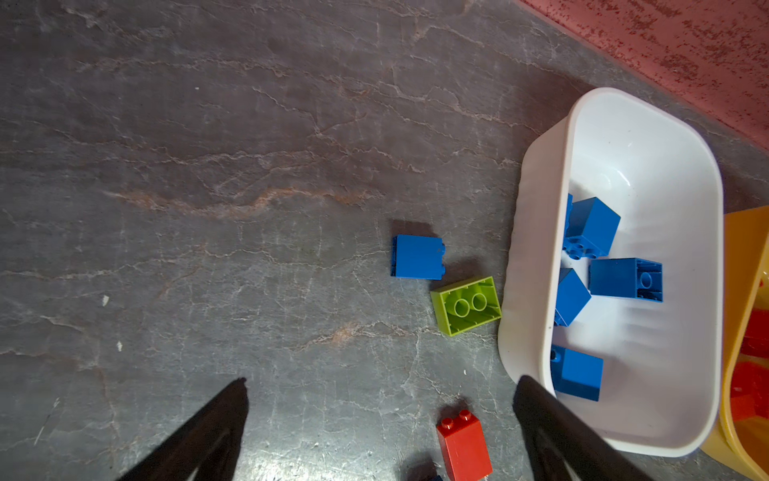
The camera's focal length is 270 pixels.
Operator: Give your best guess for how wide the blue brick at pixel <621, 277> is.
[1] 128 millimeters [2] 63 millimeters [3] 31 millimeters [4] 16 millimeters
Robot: [3]
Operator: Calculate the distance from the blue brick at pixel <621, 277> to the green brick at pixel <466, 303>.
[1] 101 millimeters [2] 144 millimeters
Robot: [2]
